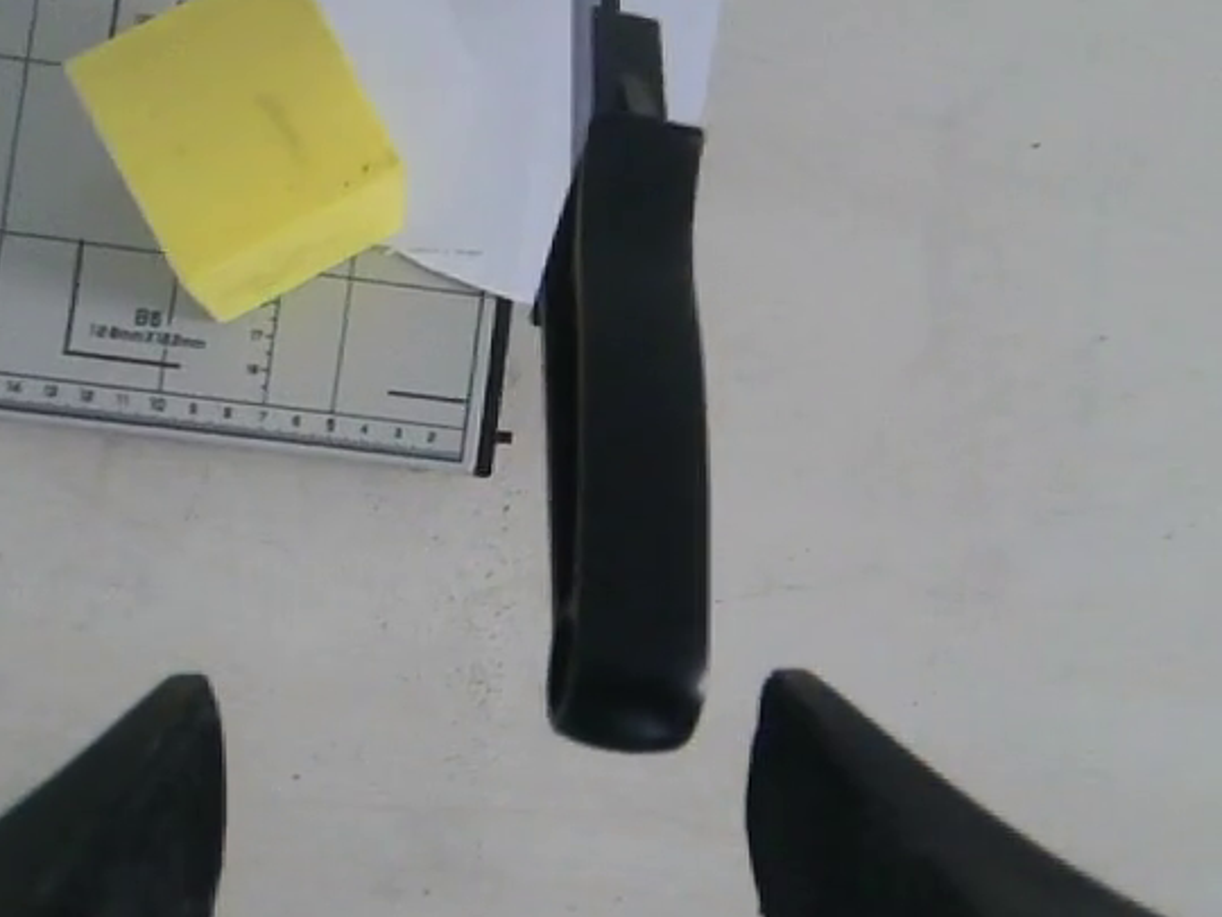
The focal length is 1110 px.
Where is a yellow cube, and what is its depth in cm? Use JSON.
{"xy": [238, 125], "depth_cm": 27.0}
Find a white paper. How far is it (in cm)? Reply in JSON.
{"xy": [460, 41], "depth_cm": 33.6}
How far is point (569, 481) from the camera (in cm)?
14.5
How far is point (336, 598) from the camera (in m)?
0.365
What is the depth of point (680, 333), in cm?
15.5
